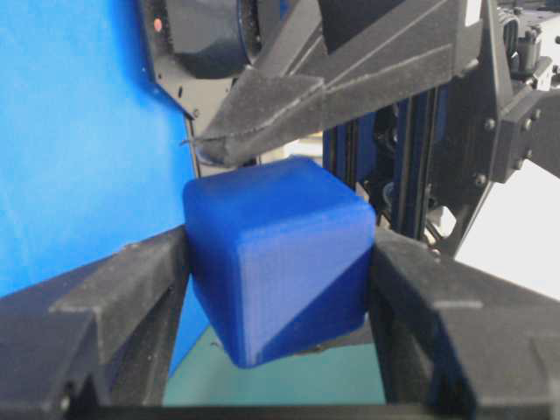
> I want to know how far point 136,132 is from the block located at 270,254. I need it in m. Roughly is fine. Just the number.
0.42
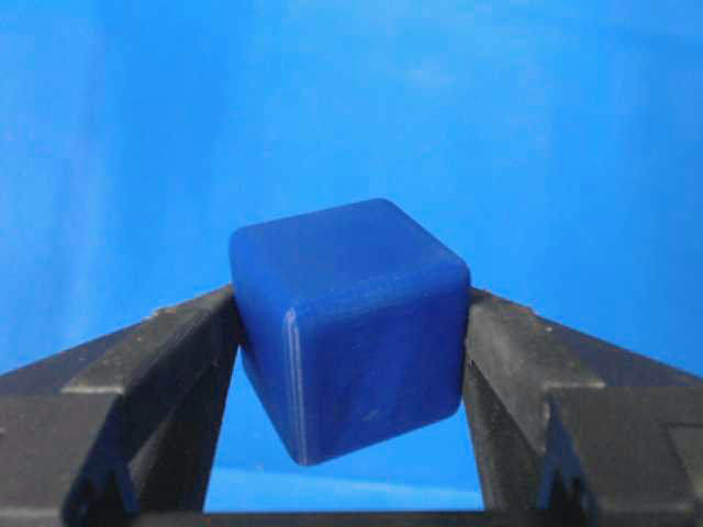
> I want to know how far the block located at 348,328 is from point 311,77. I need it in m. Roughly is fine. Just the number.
0.30
